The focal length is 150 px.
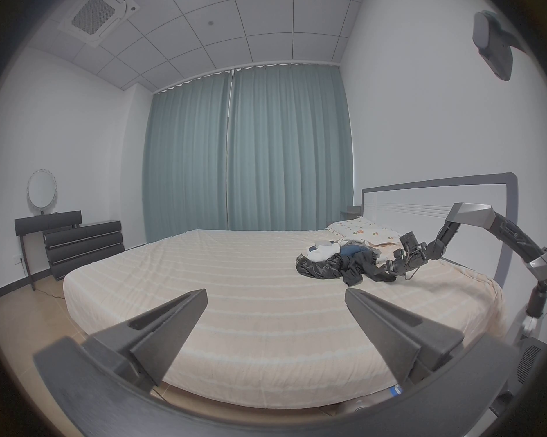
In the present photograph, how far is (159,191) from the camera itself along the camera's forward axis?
81.32 inches

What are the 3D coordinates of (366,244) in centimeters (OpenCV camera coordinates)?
(56.1, 15.8, 81.3)

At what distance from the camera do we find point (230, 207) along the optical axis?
2.00 meters

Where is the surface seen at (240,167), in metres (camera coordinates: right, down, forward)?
(-0.441, -0.686, 1.928)

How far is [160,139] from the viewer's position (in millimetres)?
1966

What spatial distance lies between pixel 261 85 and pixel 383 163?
1.97 meters

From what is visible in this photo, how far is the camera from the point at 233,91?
1798mm

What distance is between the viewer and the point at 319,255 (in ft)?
2.23

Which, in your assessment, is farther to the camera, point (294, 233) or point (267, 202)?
point (267, 202)

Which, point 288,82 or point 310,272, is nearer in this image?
point 310,272

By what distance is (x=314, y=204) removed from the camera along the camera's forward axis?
6.289 ft

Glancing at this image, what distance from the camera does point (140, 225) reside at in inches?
81.50

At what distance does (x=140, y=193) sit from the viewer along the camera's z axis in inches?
80.09

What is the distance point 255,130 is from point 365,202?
5.409ft

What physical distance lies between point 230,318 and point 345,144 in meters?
2.20

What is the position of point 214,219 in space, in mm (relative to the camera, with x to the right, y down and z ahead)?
(-826, 16, 2037)

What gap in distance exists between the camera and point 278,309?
414 millimetres

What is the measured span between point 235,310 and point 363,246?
0.71 m

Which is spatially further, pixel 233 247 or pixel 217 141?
pixel 217 141

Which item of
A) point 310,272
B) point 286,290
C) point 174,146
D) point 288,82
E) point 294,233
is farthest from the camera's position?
point 174,146

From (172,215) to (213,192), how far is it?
82.2cm

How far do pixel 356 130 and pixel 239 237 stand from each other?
1.87m

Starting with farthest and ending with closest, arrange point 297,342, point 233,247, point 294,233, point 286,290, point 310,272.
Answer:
point 294,233, point 233,247, point 310,272, point 286,290, point 297,342
